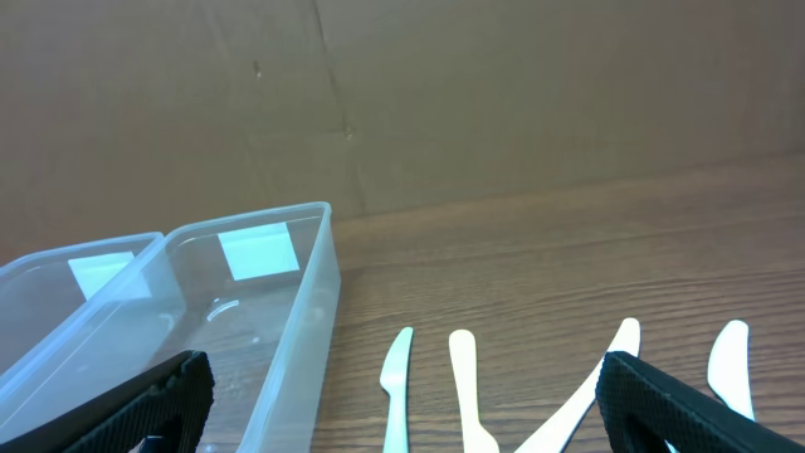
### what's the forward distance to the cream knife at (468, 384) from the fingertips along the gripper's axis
16.7 cm

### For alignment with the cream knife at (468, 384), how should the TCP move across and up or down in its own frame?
right by 5.3 cm and down by 17.4 cm

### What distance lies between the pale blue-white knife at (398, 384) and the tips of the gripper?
25.4 cm

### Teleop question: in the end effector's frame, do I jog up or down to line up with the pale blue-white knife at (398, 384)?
down

